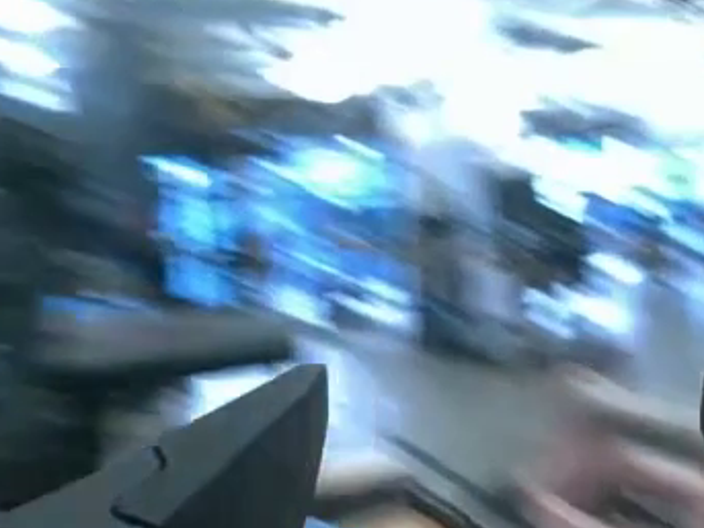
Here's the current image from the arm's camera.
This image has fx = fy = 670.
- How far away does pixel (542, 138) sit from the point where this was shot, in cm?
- 418cm
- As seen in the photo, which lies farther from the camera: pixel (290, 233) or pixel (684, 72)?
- pixel (290, 233)
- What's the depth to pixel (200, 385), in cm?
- 107cm
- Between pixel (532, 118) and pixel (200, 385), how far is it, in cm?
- 358cm
